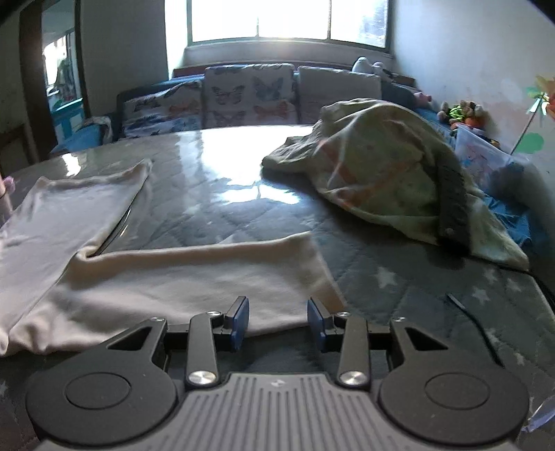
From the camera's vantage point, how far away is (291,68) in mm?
1424

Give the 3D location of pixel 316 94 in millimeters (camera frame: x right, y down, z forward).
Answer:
(256, -971, 1499)

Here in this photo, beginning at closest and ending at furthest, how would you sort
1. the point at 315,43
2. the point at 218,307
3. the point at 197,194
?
the point at 218,307
the point at 197,194
the point at 315,43

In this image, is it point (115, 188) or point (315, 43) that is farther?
point (315, 43)

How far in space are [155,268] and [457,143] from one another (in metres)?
1.56

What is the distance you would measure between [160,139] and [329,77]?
1.44m

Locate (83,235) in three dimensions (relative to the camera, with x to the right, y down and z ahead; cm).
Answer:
(-22.7, -0.7, 24.0)

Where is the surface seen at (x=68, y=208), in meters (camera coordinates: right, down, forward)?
(-0.308, -0.048, 0.286)

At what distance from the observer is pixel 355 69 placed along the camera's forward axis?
1.58 metres

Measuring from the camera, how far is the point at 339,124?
302mm

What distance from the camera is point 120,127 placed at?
145.5cm

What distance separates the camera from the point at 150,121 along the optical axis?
1.41 metres

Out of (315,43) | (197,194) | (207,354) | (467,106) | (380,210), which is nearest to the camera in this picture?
(207,354)

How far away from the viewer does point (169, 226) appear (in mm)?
252

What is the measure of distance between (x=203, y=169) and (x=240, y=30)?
247.0 cm

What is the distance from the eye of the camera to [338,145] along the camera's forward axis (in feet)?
0.94

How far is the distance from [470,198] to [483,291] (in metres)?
0.14

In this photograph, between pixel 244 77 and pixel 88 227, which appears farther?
pixel 244 77

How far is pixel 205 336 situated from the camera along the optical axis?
7.7 centimetres

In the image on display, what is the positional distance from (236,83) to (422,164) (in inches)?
61.09

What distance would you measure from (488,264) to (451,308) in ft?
0.32

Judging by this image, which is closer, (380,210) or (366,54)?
(380,210)

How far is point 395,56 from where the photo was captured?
191.8cm
